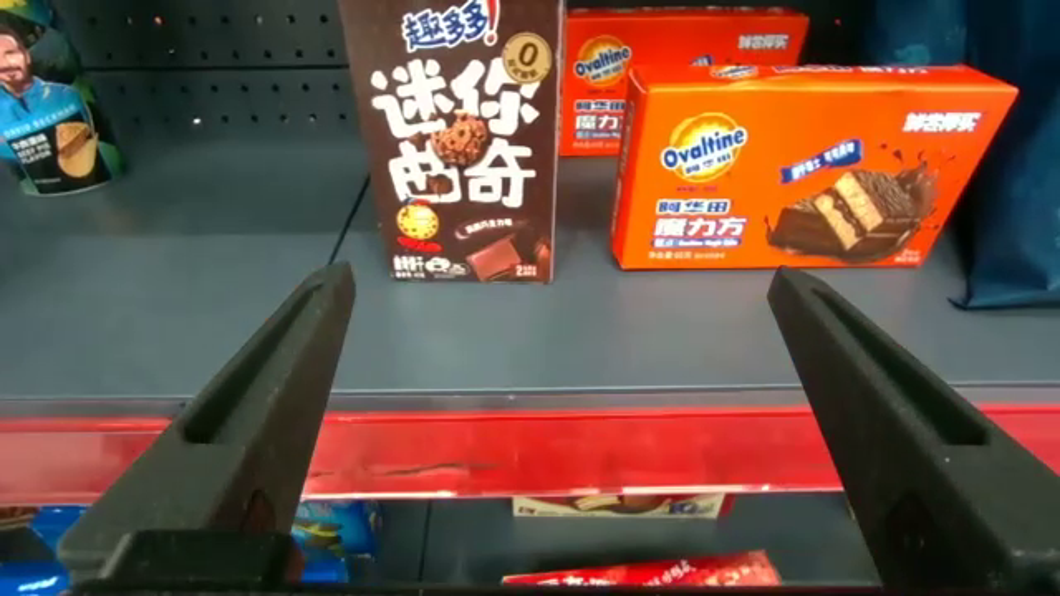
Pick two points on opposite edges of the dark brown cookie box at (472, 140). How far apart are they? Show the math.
Physical size ≈ 8.6 cm
Edges: (365, 140), (554, 140)
Size in the image = 554 - 365 = 189 px
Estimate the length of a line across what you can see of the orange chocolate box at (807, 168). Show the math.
Physical size ≈ 17.3 cm
Edges: (620, 168), (974, 168)
Size in the image = 974 - 620 = 354 px
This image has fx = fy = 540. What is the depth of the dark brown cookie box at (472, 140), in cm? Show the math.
Depth = focal length × physical size / size in the image = 540 × 8.6 / 189 = 24.6 cm
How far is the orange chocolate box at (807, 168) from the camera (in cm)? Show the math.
Depth = focal length × physical size / size in the image = 540 × 17.3 / 354 = 26.4 cm
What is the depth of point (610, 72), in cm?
38.2
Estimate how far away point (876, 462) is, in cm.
8.5
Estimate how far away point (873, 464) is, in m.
0.086
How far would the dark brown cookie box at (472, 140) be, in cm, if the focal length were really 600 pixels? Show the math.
Depth = focal length × physical size / size in the image = 600 × 8.6 / 189 = 27.3 cm
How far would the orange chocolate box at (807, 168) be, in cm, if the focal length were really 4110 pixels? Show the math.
Depth = focal length × physical size / size in the image = 4110 × 17.3 / 354 = 200.9 cm
